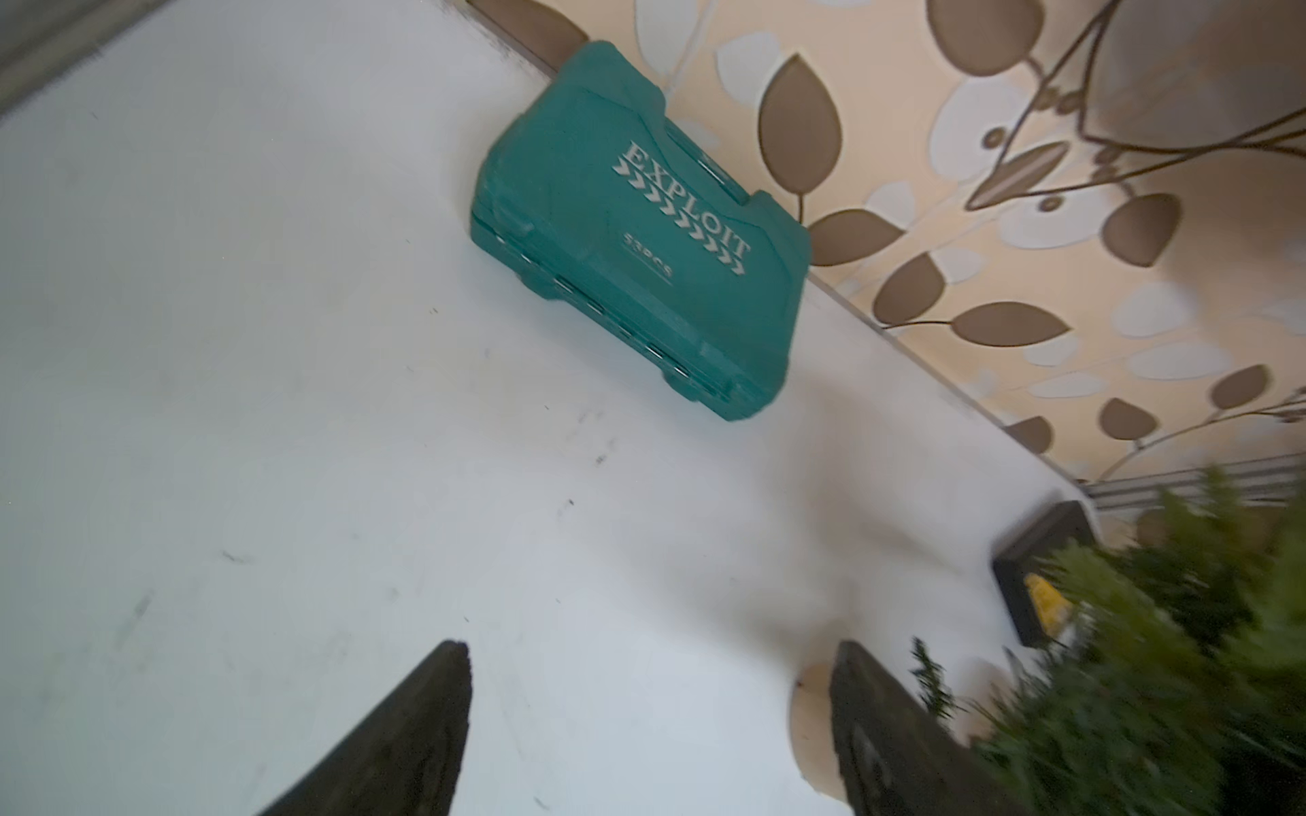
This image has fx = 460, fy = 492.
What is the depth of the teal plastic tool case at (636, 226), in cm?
29.8
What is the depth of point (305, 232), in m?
0.25
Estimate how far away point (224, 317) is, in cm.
22.1
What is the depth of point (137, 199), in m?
0.22
